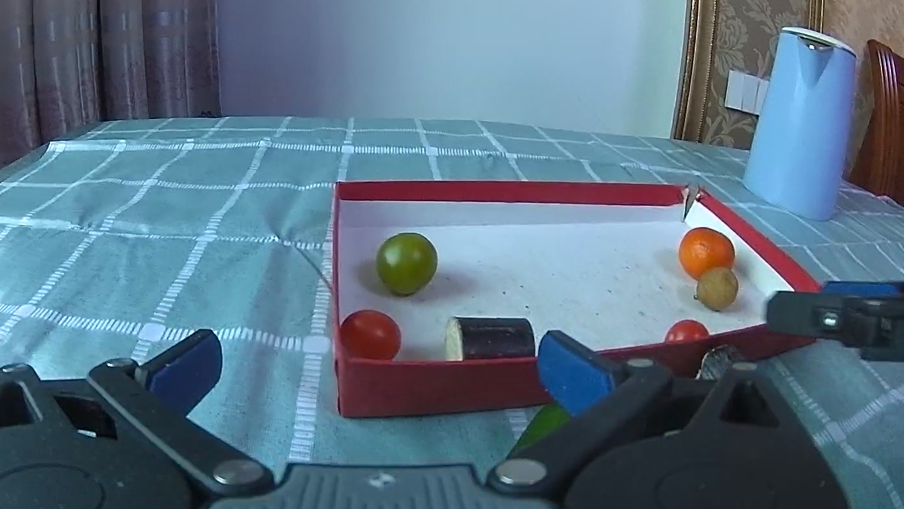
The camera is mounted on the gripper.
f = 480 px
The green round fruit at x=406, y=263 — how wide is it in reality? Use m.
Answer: Somewhere near 0.035 metres.
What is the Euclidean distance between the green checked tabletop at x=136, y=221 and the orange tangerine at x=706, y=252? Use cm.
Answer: Roughly 41.9 centimetres.
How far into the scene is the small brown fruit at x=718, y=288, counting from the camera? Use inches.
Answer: Close to 9.8 inches.
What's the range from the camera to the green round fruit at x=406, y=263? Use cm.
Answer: 26.0 centimetres, roughly.
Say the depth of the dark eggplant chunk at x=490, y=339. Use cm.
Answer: It's roughly 18.7 centimetres from the lens.
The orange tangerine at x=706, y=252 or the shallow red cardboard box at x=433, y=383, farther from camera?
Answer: Probably the orange tangerine.
